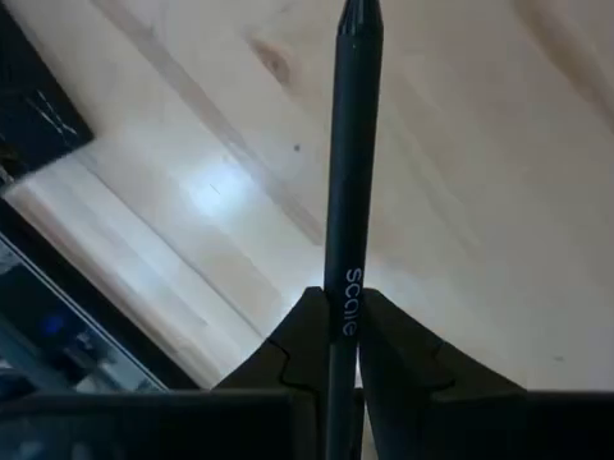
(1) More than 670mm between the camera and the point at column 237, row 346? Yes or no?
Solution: no
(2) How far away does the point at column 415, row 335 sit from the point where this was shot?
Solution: Judging by eye, the point at column 415, row 335 is 77mm from the camera.
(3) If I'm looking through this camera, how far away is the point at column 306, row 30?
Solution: From the viewpoint of this photo, the point at column 306, row 30 is 136mm away.
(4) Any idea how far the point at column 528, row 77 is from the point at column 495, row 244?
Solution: The point at column 495, row 244 lies at a distance from the point at column 528, row 77 of about 59mm.
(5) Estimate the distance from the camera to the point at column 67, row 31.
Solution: The camera's distance to the point at column 67, row 31 comes out to 188mm.
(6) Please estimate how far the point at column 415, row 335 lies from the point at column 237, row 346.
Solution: A straight line from the point at column 415, row 335 to the point at column 237, row 346 would be 226mm long.
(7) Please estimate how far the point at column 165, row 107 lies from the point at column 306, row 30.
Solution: The point at column 306, row 30 lies at a distance from the point at column 165, row 107 of about 81mm.
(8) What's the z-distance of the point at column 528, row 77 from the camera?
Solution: From the lens, the point at column 528, row 77 is about 115mm away.
